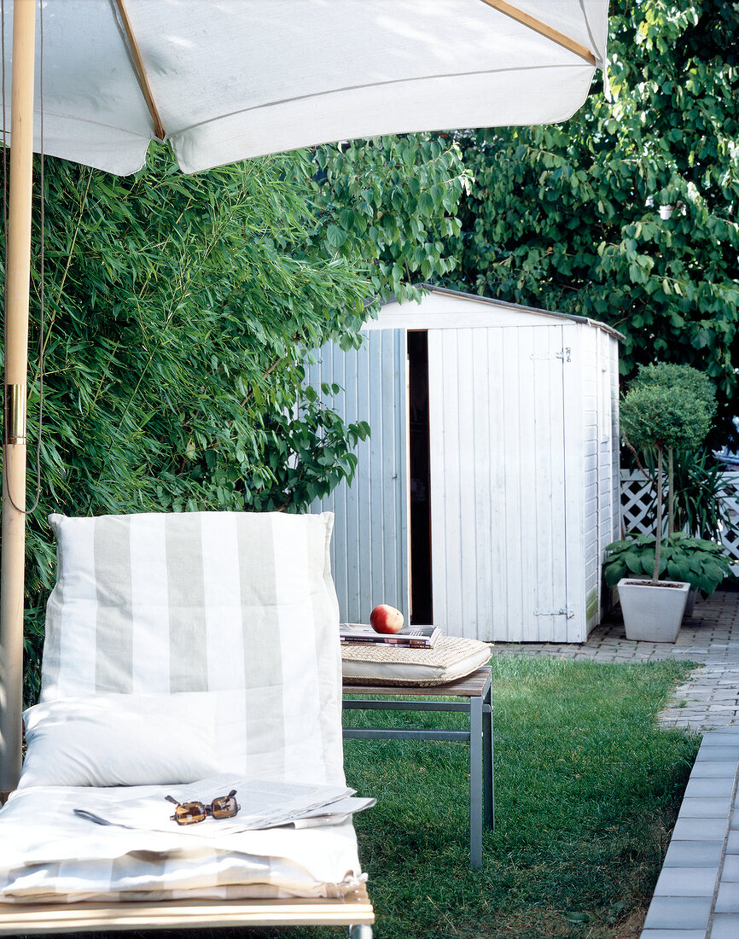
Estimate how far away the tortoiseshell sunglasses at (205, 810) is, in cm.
200.0
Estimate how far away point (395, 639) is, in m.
3.090
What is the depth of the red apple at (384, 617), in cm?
312.9
